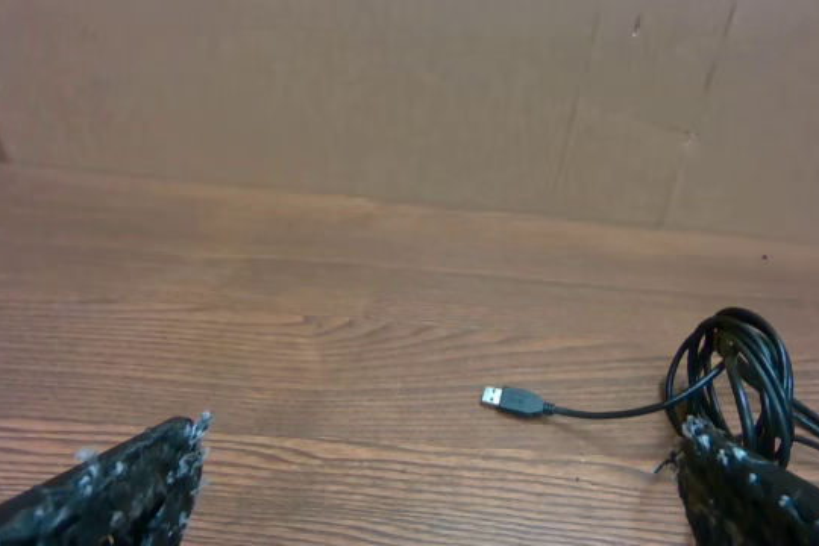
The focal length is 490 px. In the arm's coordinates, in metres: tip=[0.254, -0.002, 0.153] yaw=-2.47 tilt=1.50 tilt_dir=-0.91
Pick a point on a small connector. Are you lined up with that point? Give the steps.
Small connector: pixel (517, 402)
Spot straight below the gripper: below the picture
Gap right in the picture ≈ 0.067 m
Gap up in the picture ≈ 0.176 m
Picture right, in the arm's axes = (cos(yaw), sin(yaw)) = (cos(-2.47), sin(-2.47)) = (-0.783, -0.622)
Picture up, in the arm's axes = (-sin(yaw), cos(yaw)) = (0.622, -0.783)
Move = gap right × picture right + gap up × picture up = 0.067 × (-0.783, -0.622) + 0.176 × (0.622, -0.783) = (0.057, -0.179) m
Target = tip + move = (0.254, -0.002) + (0.057, -0.179) = (0.311, -0.181) m
Distance to move = √(0.057² + (-0.179)²) = 0.188 m
Lined up (within 0.02 m)? 0.188 ≥ 0.02, so no
